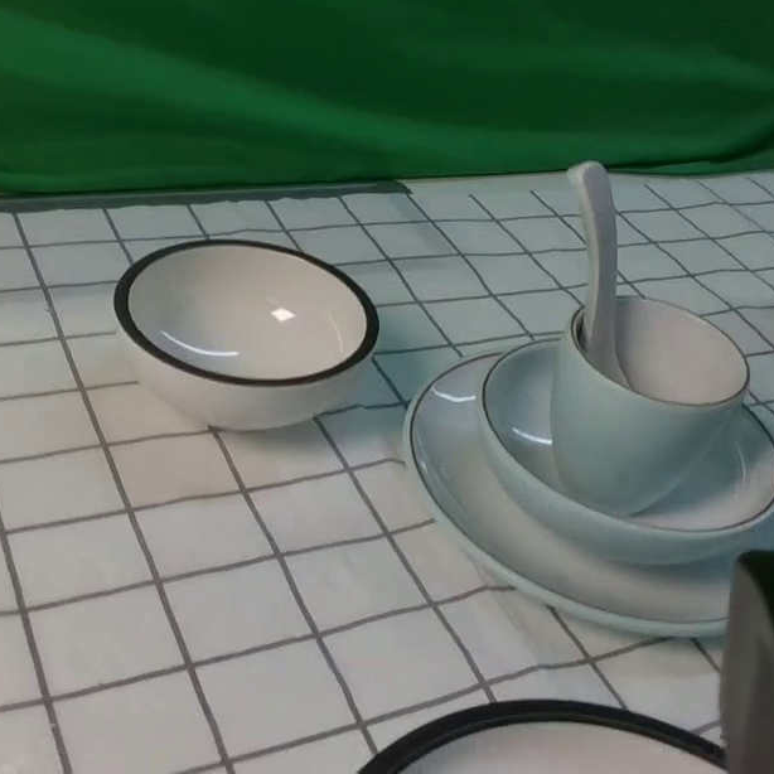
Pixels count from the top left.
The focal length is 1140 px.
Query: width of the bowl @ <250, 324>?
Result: 10.7 centimeters
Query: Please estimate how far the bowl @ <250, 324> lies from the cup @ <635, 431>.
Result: 18.7 centimeters
